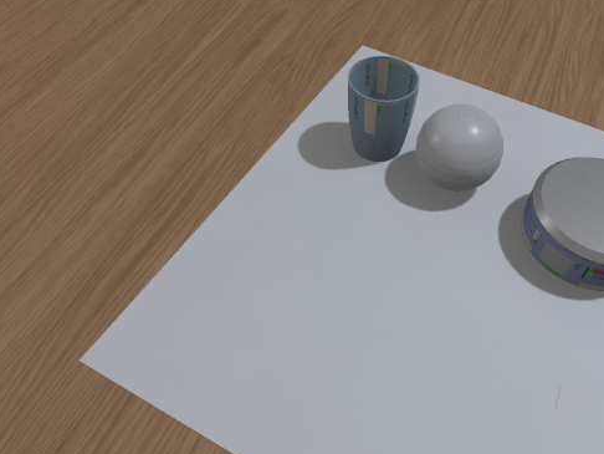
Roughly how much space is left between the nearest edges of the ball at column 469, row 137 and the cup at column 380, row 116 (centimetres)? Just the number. 1
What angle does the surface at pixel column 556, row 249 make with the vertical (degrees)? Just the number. 1
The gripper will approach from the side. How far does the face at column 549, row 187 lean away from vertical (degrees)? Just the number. 90
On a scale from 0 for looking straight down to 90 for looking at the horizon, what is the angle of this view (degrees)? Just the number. 37
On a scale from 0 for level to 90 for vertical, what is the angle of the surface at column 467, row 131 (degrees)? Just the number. 24
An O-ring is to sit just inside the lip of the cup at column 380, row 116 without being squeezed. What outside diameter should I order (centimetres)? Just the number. 4
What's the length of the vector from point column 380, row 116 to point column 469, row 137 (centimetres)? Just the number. 6
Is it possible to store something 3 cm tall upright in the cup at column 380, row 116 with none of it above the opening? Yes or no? Yes
